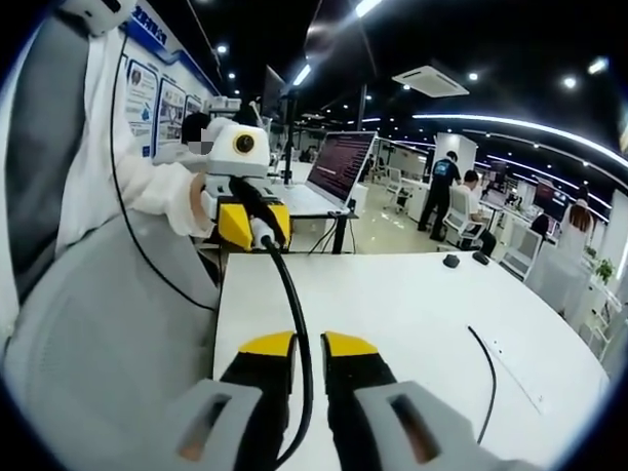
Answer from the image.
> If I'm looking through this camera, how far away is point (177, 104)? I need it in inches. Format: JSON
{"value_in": 81.6}
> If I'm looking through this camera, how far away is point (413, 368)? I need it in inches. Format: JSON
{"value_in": 12.1}
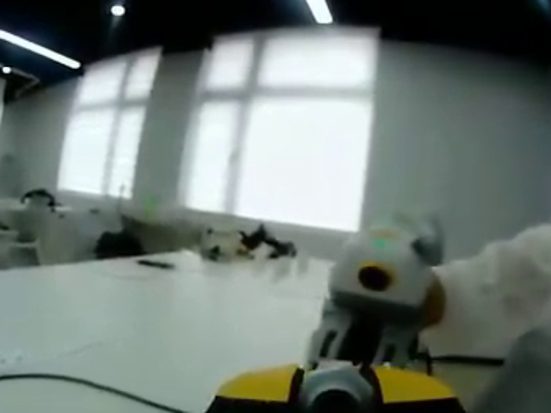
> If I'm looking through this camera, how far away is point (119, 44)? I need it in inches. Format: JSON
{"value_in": 133.2}
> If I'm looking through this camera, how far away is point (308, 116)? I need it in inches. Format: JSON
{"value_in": 102.0}
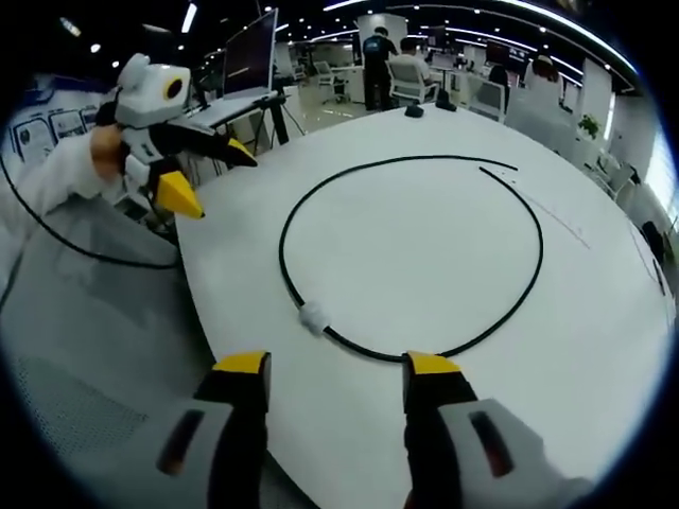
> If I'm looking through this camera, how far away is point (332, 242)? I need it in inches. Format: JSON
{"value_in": 11.5}
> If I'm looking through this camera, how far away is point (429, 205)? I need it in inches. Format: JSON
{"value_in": 12.7}
